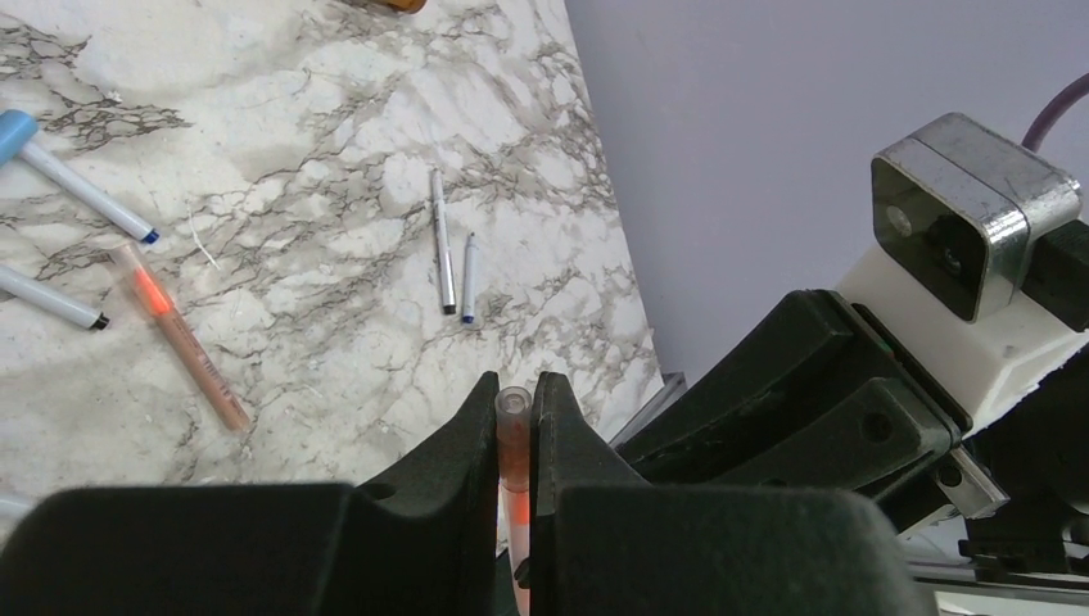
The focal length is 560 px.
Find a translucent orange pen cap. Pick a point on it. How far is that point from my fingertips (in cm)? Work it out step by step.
Where the fingertips would meet: pixel (522, 384), depth ≈ 14.9 cm
Translucent orange pen cap: pixel (126, 256), depth ≈ 28.6 cm
Forward = object depth - fingertip depth = 28.6 - 14.9 = 13.7 cm
Right of the fingertips ≈ -21.2 cm
Down from the fingertips ≈ -4.9 cm
Straight-line distance = √(forward² + right² + down²) = √(13.7² + (-21.2)² + (-4.9)²) = 25.7 cm
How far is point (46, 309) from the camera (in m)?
0.261
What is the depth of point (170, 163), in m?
0.315
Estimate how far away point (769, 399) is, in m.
0.172
